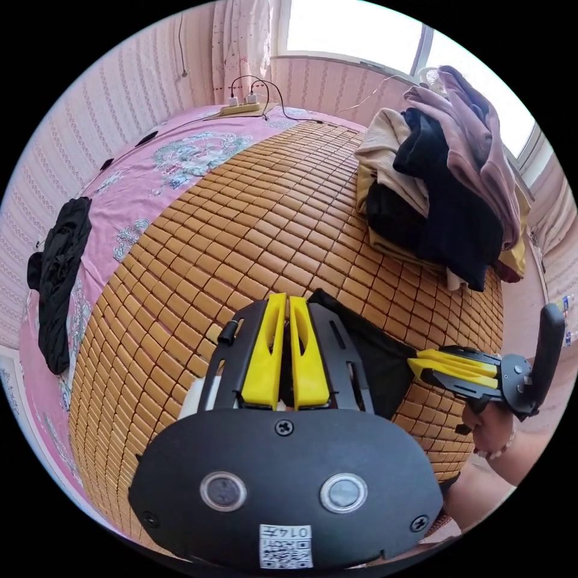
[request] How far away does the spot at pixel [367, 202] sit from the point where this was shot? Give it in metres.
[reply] 0.21 m
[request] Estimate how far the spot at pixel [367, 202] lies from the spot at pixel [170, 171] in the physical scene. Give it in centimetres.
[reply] 45 cm
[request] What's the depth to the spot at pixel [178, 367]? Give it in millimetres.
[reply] 164 mm
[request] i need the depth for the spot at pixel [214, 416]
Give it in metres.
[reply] 0.05 m
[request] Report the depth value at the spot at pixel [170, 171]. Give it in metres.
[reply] 0.29 m
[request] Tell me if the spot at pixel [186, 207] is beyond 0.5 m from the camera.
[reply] no
